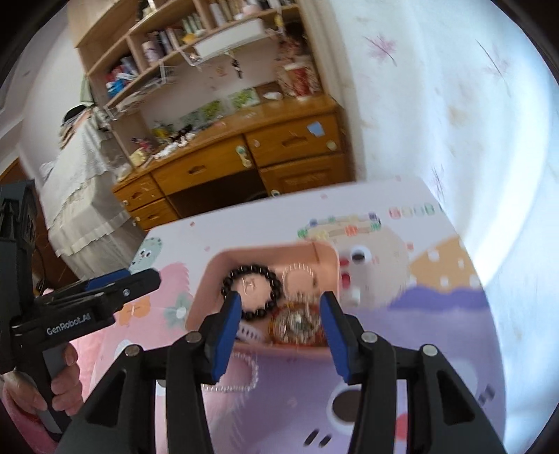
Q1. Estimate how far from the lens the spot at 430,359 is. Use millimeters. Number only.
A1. 57

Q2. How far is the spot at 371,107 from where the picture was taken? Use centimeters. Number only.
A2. 31.4

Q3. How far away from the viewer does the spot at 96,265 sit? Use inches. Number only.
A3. 48.5

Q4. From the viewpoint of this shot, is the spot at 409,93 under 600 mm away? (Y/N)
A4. Y.

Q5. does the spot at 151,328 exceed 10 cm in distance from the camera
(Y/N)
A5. Y.

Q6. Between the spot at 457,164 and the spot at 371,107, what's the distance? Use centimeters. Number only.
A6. 19.9

